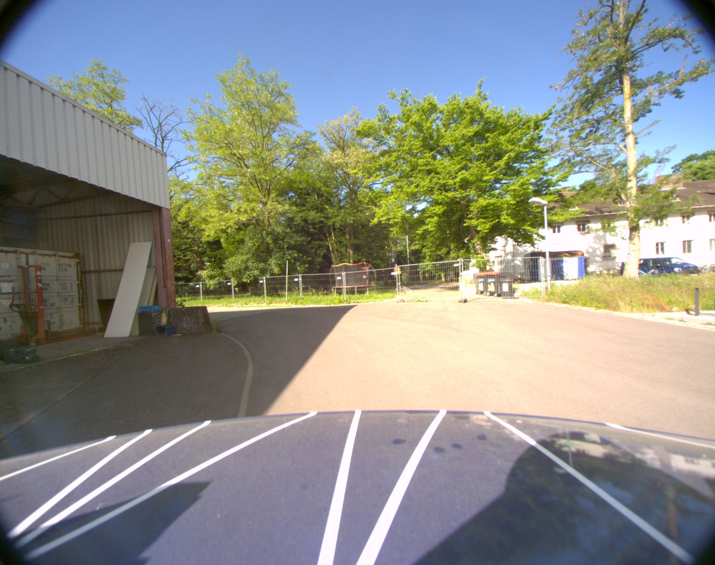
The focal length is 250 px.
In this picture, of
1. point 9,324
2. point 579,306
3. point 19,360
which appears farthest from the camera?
point 579,306

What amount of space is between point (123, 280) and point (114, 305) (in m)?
0.81

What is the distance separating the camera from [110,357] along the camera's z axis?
5711 mm

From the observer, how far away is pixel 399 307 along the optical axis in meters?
13.7

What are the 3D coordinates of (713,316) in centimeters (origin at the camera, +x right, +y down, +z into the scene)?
(985, 87, 698)

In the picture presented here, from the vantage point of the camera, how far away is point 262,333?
8.29 meters

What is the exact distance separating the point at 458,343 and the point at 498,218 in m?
11.9

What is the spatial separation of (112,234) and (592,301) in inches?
640

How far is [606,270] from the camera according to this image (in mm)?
30169

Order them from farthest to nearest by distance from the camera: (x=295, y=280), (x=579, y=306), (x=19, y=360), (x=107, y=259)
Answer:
(x=295, y=280)
(x=579, y=306)
(x=107, y=259)
(x=19, y=360)

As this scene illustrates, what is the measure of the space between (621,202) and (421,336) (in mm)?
19757

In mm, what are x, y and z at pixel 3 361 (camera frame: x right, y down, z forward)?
(-7235, 1545, 5119)

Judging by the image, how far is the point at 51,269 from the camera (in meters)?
7.36

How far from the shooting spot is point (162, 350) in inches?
251

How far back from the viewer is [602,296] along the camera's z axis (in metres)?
8.97

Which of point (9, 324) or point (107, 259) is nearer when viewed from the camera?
point (9, 324)

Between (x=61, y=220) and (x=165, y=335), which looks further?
(x=61, y=220)

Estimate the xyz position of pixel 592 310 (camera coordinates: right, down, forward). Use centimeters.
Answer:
(804, 87, 864)

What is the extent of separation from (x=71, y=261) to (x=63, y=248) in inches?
41.1

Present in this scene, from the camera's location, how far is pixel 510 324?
7846 millimetres

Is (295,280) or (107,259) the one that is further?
(295,280)

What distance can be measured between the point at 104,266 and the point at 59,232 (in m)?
2.02

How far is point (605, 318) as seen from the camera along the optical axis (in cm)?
798
